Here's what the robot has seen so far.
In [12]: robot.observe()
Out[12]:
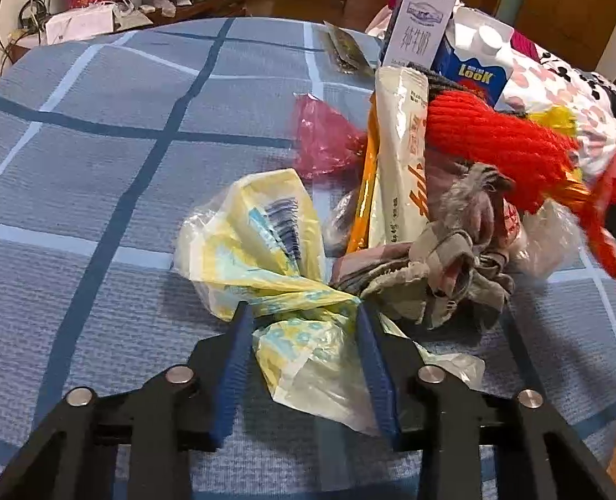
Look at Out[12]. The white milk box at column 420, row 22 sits 10.9 inches from the camera.
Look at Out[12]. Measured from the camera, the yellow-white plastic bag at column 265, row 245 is 5.1 inches away.
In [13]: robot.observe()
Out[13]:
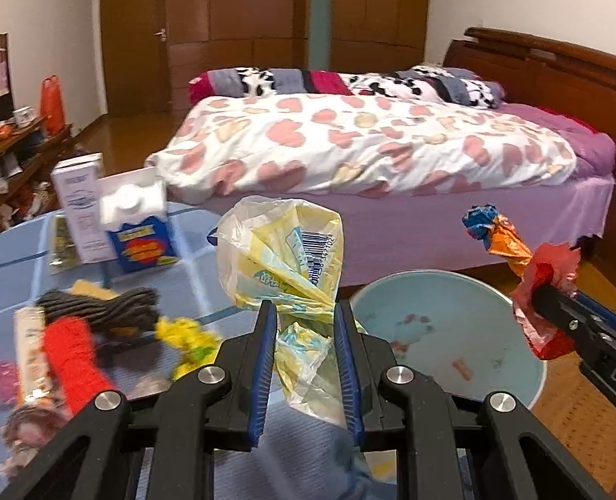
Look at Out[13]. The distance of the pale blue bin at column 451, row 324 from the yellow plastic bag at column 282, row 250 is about 13.7 inches.
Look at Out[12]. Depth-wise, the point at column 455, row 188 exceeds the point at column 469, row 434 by 2.5 inches.
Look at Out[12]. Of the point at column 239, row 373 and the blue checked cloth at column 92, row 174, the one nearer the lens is the point at column 239, row 373.
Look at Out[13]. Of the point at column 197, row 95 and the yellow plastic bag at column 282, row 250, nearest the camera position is the yellow plastic bag at column 282, row 250.
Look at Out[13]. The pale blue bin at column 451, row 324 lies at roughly 16.3 inches from the camera.
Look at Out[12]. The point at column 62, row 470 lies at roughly 1.7 inches from the camera.
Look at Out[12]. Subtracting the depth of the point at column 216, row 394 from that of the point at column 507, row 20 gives 87.7 inches.
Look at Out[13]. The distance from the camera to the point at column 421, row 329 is 17.1 inches.
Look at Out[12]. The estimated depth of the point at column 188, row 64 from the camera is 10.8 inches.
